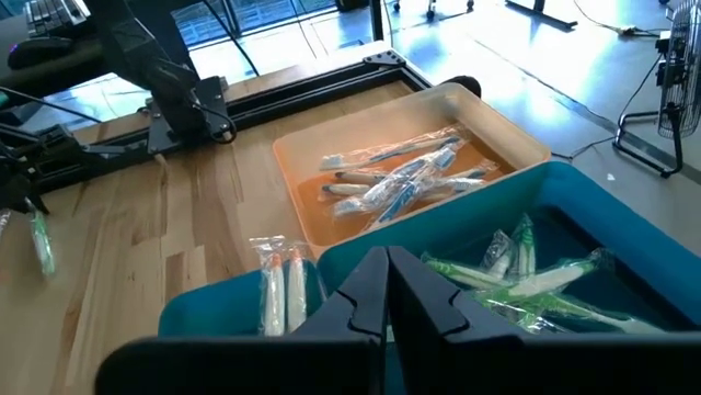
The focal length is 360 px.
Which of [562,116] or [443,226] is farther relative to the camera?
[562,116]

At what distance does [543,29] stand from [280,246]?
3.082 m

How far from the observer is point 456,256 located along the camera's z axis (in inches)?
13.51

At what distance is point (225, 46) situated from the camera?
3.154 m

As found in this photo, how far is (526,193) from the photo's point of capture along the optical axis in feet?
1.142

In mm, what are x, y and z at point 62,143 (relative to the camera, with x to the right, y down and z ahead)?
(-408, -75, 484)

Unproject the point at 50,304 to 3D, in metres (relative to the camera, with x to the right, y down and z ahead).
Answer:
(-0.331, 0.116, 0.377)

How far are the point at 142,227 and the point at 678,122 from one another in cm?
178.0

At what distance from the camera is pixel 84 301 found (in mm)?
375

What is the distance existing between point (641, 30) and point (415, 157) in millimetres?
2885

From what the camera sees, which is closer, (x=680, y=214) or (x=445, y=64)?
(x=680, y=214)

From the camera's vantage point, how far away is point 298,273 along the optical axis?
280 mm

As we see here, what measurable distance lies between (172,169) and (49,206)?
0.175 meters

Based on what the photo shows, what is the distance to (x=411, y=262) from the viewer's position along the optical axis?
89 mm

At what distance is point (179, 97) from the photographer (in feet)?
1.663

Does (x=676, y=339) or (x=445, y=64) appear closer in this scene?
(x=676, y=339)

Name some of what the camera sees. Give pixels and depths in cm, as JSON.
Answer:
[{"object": "blue bin", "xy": [613, 237], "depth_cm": 30.4}, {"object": "orange bin", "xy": [328, 165], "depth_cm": 45.0}]

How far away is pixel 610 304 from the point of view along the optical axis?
0.285 m
